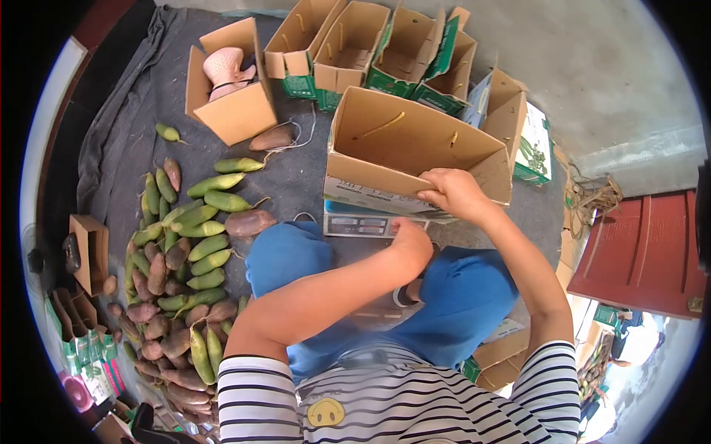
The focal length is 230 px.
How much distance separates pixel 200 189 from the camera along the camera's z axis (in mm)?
626

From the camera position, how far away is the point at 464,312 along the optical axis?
371 mm

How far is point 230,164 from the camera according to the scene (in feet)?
2.134

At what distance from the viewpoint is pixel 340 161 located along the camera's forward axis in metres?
0.336

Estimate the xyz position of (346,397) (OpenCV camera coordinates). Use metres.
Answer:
(-0.027, 0.222, 0.214)

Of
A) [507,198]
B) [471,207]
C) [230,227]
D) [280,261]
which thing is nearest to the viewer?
[280,261]

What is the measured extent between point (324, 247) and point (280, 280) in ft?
0.321

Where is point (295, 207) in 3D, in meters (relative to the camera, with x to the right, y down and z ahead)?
(-0.239, -0.031, 0.719)

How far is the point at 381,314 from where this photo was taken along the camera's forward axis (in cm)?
73.7

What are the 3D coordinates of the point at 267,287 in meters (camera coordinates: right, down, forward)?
(-0.129, 0.091, 0.262)

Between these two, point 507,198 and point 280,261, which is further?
point 507,198

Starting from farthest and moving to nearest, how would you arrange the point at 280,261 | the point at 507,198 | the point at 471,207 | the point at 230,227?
the point at 230,227 > the point at 507,198 > the point at 471,207 > the point at 280,261

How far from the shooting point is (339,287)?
263 mm

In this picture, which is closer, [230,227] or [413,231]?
[413,231]

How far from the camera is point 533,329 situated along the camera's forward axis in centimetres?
25.5

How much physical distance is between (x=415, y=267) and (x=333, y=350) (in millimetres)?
229

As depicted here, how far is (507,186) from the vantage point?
16.01 inches

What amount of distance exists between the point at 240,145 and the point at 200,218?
0.981 ft

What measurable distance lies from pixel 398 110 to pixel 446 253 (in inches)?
15.81

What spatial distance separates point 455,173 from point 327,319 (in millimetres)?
272

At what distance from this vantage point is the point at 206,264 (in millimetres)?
631

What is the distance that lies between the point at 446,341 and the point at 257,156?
791 mm
